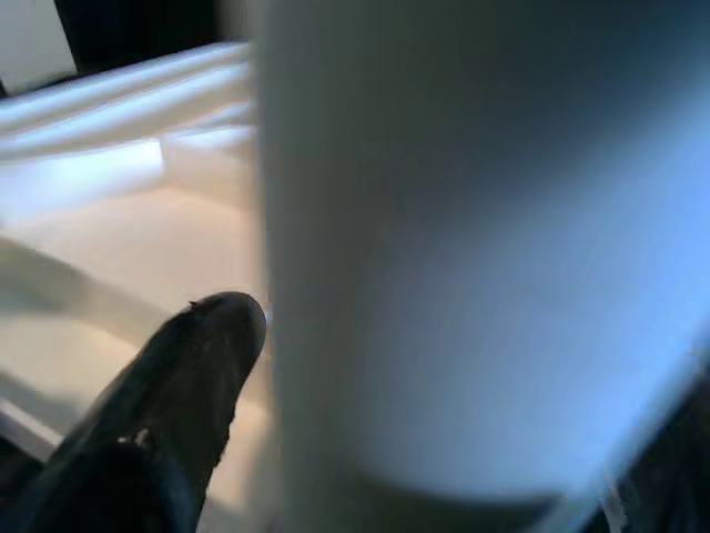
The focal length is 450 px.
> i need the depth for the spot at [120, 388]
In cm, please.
It's roughly 6.7 centimetres from the lens.
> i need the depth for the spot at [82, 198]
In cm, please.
It's roughly 26.5 centimetres from the lens.
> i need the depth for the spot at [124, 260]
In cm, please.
It's roughly 22.1 centimetres from the lens.
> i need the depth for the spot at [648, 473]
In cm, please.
It's roughly 6.4 centimetres from the lens.
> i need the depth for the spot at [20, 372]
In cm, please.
It's roughly 16.1 centimetres from the lens.
